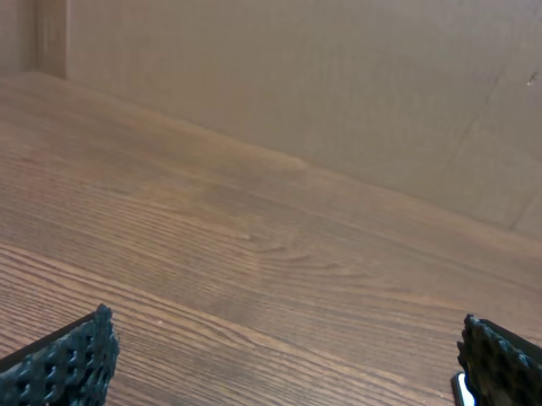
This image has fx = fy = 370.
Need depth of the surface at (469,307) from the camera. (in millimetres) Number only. 392
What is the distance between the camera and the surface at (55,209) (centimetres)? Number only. 37
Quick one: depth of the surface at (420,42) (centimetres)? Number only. 51
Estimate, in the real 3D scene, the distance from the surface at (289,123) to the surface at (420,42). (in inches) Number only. 9
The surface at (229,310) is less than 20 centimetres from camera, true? No.
